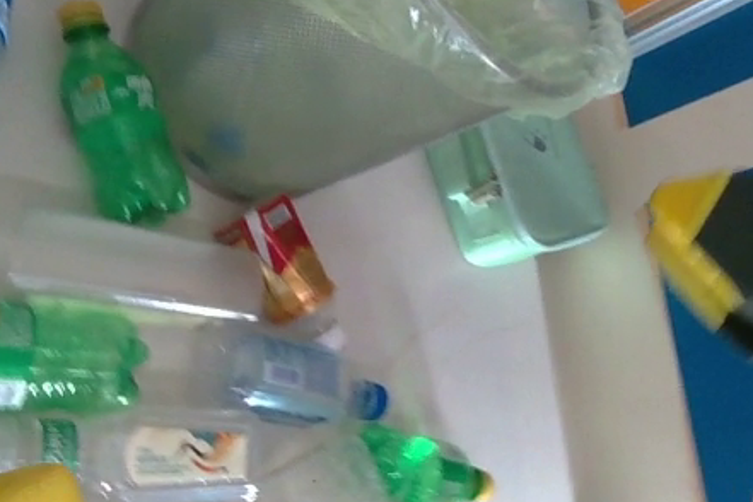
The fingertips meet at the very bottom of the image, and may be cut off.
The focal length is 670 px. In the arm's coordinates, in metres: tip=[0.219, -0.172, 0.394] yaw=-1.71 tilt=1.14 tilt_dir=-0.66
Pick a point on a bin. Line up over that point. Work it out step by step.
Bin: pixel (371, 9)
Going straight down, the gripper lands: left of the image
Gap right in the image: about 0.100 m
Gap up in the image: about 0.252 m
Image right, in the arm's axes = (cos(yaw), sin(yaw)) = (cos(-1.71), sin(-1.71)) = (-0.139, -0.990)
Image up, in the arm's axes = (-sin(yaw), cos(yaw)) = (0.990, -0.139)
Move = gap right * image right + gap up * image up = 0.100 * (-0.139, -0.990) + 0.252 * (0.990, -0.139) = (0.236, -0.134) m
New position = tip + move = (0.219, -0.172) + (0.236, -0.134) = (0.455, -0.306) m
Distance to move = sqrt(0.236^2 + (-0.134)^2) = 0.271 m
Already lined up (within 0.02 m)? 0.271 >= 0.02, so no
